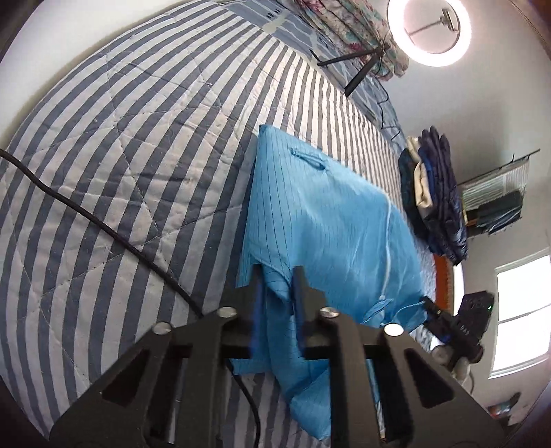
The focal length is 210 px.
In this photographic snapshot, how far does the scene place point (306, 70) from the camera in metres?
0.368

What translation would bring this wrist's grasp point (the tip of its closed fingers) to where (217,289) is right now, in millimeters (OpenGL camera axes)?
(-44, -18, -18)

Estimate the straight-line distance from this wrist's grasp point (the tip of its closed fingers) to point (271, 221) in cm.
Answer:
3.5

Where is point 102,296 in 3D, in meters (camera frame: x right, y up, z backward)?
(-0.112, -0.049, -0.095)

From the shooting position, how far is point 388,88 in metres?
1.297

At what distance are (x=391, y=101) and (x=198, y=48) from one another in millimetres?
1773

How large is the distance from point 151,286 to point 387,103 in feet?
4.537

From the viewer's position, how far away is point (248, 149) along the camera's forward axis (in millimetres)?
204

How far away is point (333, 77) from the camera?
0.490m

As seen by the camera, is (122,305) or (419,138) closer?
(122,305)

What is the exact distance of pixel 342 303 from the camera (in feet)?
0.569

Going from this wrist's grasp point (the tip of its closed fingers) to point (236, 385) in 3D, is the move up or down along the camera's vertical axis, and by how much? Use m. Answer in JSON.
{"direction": "down", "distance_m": 0.099}

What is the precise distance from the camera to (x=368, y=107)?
2.097ft

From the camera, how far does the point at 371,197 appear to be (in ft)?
0.773

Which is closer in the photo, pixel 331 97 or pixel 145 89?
pixel 145 89

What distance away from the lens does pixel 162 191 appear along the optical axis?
13.9 cm

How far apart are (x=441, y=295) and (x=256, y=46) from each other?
2032 millimetres

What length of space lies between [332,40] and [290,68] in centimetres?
75.3

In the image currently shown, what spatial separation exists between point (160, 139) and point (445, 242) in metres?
0.594

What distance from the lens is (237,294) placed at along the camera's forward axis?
3.56 inches

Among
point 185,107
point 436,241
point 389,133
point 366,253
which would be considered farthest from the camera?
point 389,133

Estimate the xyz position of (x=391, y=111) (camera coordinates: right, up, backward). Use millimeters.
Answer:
(667, 621, -982)

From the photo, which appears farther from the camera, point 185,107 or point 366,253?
point 366,253

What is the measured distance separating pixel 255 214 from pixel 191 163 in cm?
7.3

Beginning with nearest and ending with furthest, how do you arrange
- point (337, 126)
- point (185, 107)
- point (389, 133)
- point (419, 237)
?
point (185, 107)
point (337, 126)
point (419, 237)
point (389, 133)

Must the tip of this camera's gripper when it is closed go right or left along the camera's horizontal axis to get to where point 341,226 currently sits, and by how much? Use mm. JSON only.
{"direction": "right", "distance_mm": 57}

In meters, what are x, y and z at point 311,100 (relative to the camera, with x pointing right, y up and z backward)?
(0.063, 0.211, -0.333)
